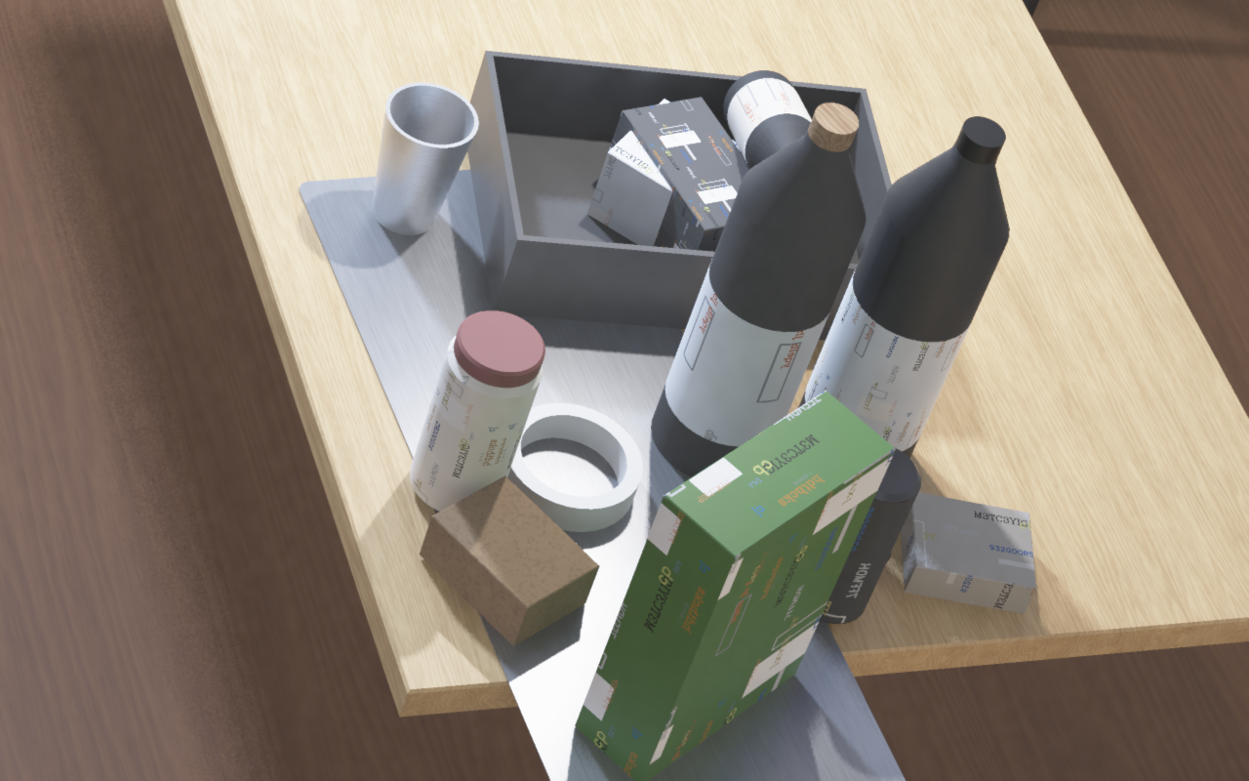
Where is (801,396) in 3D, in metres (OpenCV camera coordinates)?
(0.129, 0.005, 2.722)

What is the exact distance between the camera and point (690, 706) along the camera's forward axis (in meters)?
2.396

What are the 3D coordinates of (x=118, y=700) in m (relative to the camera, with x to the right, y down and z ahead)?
(-0.473, 0.290, 3.506)

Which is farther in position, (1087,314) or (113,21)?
(113,21)

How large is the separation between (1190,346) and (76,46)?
1.658 m

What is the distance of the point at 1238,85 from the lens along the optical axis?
15.117 feet

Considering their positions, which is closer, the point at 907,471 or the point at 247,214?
the point at 907,471

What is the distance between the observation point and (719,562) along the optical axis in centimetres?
228.2

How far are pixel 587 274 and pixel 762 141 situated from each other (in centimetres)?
16.7

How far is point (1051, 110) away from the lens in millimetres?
3028

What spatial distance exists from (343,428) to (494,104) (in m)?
0.299

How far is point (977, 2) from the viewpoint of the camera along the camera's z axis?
10.180 ft

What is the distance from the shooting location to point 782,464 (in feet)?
7.663

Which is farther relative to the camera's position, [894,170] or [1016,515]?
[894,170]

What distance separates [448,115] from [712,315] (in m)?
0.291

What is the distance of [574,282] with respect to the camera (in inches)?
105.73

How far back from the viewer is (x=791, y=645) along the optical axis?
97.60 inches
